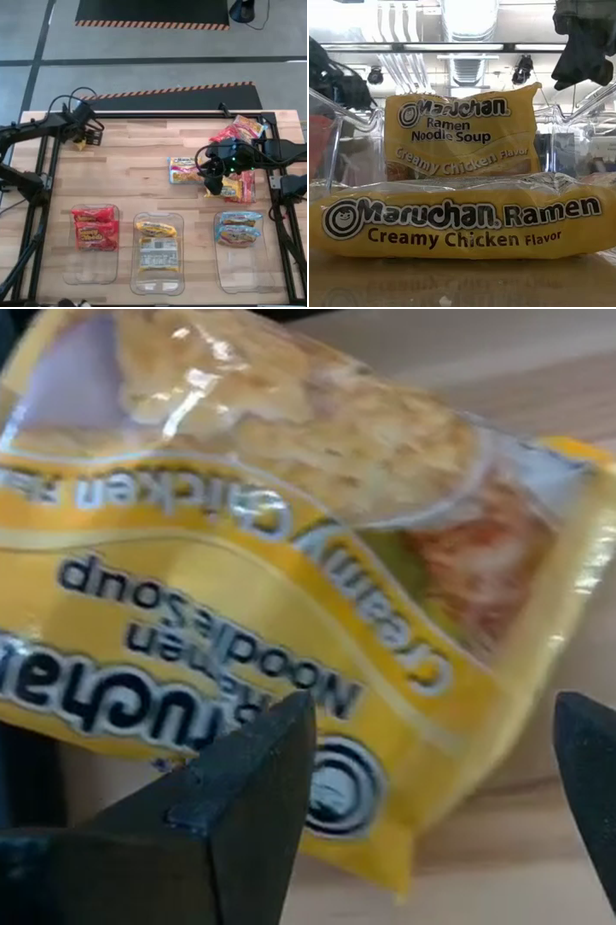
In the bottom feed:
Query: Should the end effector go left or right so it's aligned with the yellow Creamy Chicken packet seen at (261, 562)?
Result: Left, that's it.
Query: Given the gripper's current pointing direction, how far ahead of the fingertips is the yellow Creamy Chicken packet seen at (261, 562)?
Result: About 1.6 centimeters, forward only.
